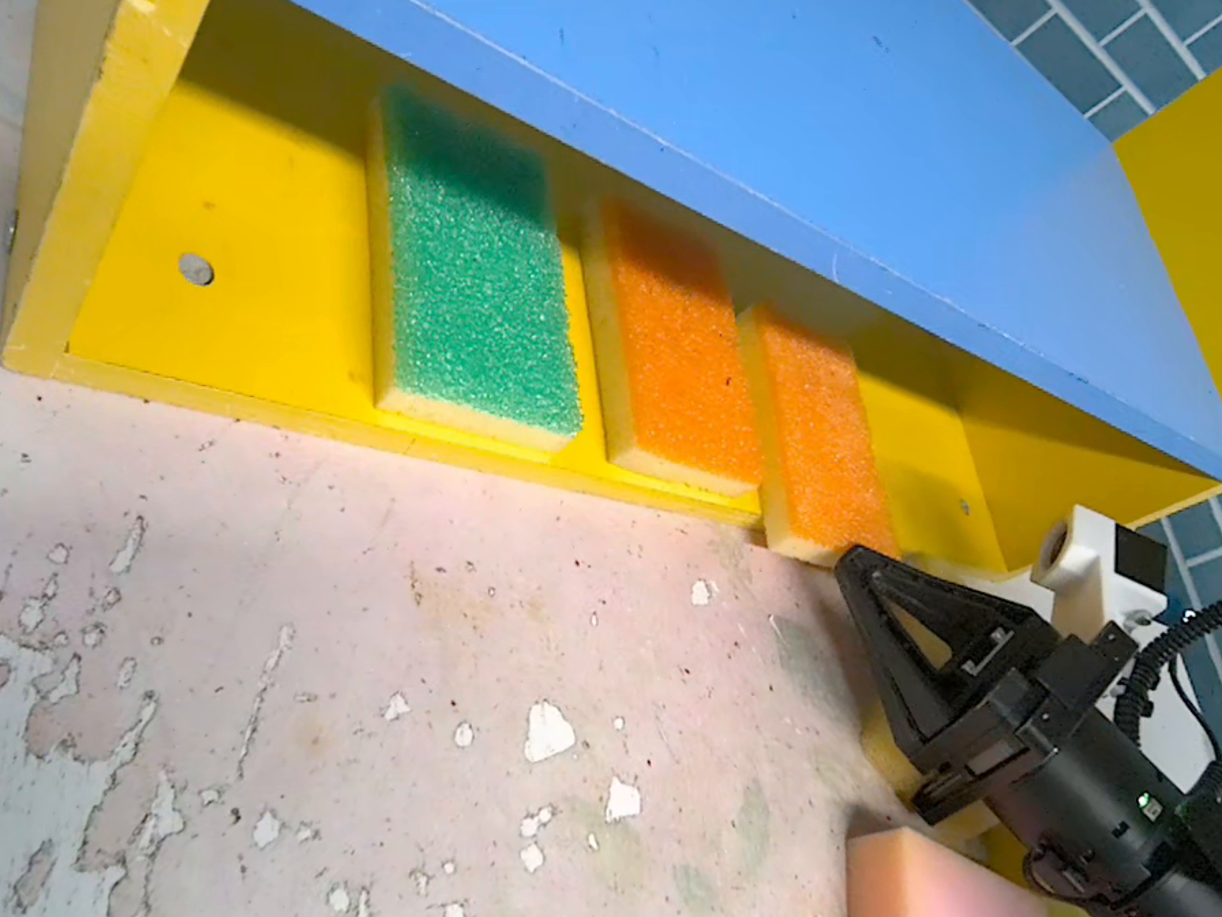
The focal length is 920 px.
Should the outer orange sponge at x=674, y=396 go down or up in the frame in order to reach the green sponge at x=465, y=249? Up
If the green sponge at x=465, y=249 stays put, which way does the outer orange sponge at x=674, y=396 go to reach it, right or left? Left
